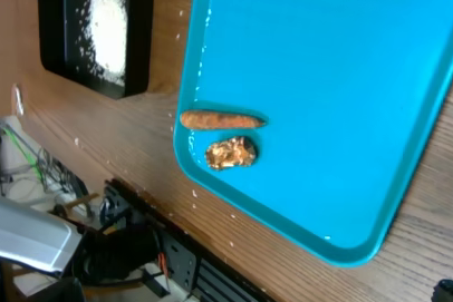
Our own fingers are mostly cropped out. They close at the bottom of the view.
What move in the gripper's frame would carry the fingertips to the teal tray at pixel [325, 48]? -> Right by 6.5 cm; up by 2.9 cm; forward by 29.9 cm
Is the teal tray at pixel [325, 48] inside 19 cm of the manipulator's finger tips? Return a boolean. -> False
